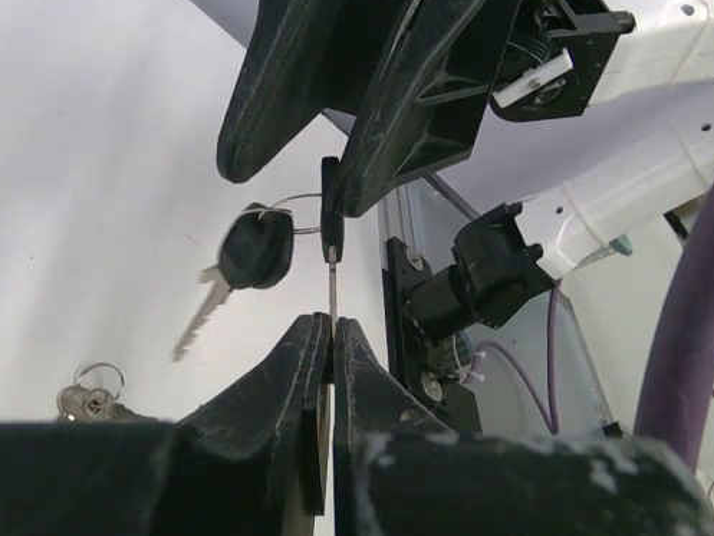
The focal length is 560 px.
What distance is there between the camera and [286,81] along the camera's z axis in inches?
5.66

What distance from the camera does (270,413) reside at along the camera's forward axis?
0.083 meters

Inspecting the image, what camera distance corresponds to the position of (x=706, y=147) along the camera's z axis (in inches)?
16.35

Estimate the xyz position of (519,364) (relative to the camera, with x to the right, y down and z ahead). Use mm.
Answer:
(212, 126, 739)

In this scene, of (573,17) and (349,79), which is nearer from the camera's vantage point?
(349,79)

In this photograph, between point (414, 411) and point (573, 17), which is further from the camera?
point (573, 17)

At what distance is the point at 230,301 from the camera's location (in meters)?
0.395

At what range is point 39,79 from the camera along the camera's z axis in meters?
0.360

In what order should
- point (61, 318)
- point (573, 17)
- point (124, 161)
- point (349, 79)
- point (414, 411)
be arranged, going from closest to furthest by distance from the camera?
point (414, 411), point (349, 79), point (573, 17), point (61, 318), point (124, 161)

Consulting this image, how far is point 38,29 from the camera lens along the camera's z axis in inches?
15.03

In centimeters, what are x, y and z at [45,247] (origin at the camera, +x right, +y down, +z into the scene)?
(-17.1, -1.1, 30.4)

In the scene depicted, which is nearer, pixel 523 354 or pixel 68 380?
pixel 68 380

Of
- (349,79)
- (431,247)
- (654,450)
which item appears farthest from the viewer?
(431,247)

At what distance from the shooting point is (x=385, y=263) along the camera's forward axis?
59.7 cm

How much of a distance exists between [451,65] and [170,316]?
0.241m

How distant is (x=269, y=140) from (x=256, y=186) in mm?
347

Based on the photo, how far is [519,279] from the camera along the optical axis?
483 millimetres

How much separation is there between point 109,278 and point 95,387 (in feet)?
0.227

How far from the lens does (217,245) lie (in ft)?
1.352

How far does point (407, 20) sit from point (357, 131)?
0.111 ft

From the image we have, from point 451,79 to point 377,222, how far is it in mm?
451

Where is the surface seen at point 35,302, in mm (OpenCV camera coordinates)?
(-165, 18, 285)

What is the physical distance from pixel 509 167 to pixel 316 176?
0.349 m
